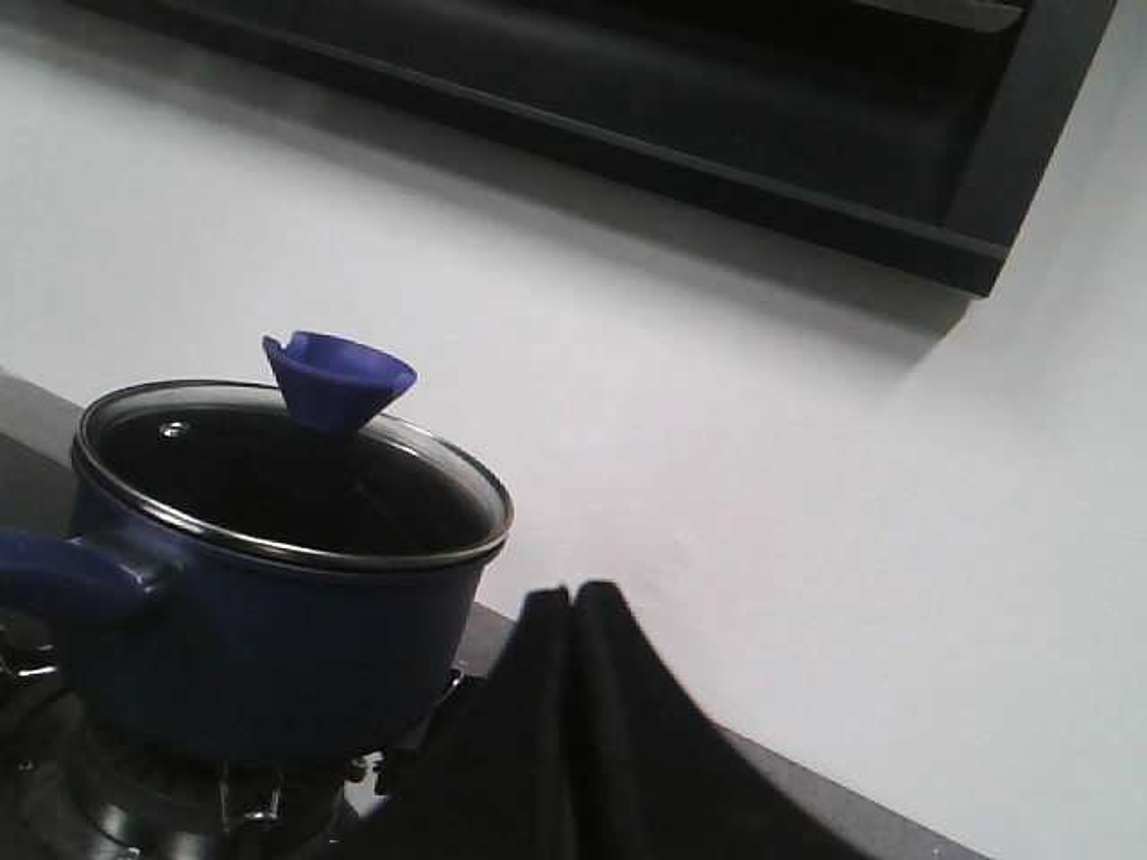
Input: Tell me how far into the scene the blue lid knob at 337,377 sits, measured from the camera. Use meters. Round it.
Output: Around 0.34 m.
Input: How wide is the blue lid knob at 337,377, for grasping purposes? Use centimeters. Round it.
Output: Around 5 cm.
